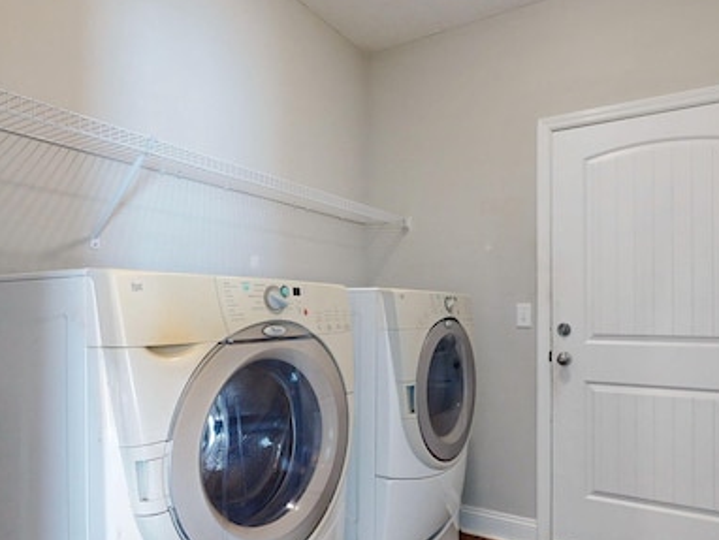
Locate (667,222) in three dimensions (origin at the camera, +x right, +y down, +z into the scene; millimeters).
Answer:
(1246, -192, 1771)

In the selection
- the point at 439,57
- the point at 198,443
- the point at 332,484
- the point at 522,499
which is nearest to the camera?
the point at 198,443

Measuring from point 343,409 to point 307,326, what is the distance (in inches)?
9.7

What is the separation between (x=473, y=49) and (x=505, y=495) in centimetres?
217

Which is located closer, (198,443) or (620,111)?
(198,443)

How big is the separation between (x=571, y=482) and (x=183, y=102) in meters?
2.17

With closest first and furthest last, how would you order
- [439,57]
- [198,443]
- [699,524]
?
[198,443] < [699,524] < [439,57]

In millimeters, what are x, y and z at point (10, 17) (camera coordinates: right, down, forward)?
(-889, -652, 1510)

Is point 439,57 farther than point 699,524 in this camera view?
Yes

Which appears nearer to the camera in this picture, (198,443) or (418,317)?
(198,443)

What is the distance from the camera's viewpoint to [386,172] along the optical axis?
8.72ft

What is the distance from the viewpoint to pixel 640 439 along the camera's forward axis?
1.77 metres

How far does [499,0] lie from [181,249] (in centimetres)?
176

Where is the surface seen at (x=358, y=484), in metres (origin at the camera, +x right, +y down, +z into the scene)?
(0.01, 0.69, 1.51)

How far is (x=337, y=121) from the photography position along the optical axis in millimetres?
2572

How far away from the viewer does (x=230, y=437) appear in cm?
105

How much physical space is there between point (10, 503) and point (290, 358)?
1.93 feet

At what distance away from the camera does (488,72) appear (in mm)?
2340

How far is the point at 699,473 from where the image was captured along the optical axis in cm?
163

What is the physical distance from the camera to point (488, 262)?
225cm

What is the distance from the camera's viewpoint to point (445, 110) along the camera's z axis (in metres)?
2.46

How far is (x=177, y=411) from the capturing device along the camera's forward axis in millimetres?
911

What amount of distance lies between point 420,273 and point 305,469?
145cm
